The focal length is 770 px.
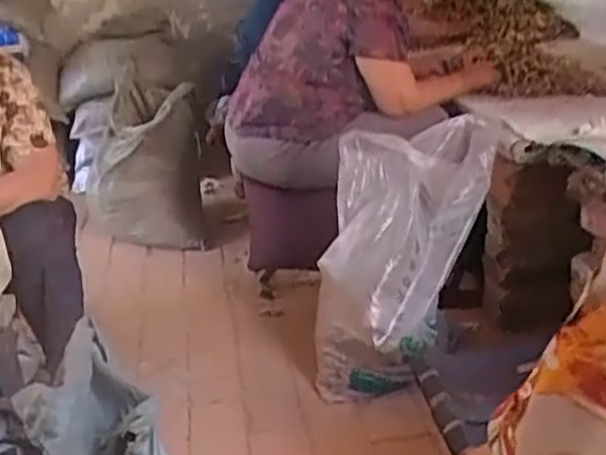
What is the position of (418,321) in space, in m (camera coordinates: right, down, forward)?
(0.231, 0.187, 1.558)

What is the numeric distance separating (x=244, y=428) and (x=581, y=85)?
119.7 centimetres

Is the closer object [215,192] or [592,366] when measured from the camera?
[592,366]

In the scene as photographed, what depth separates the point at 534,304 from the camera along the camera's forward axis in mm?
1851

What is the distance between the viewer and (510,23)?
2.701 metres

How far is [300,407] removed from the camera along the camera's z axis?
1635mm

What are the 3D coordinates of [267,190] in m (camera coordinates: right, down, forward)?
(-0.087, -0.091, 1.897)

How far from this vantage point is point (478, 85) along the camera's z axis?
201.9 centimetres

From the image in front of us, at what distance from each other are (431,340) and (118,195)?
120.8 centimetres

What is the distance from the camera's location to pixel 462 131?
5.360 ft

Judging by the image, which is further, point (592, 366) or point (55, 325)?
point (55, 325)

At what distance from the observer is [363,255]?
1582mm

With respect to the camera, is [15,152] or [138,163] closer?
[15,152]

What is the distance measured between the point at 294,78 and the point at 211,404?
796 mm

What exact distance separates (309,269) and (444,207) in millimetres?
605

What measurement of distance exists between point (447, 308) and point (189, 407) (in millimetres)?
648

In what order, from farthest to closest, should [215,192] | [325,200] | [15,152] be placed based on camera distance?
[215,192] > [325,200] > [15,152]

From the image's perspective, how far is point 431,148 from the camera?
62.03 inches

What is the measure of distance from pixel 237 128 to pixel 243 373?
619 mm

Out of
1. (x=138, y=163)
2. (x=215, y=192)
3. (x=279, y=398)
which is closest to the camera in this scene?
(x=279, y=398)

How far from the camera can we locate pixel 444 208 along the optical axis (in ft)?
5.261

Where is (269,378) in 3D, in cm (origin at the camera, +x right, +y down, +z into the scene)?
(-7.5, 33.5, 171.4)

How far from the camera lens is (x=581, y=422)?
260mm
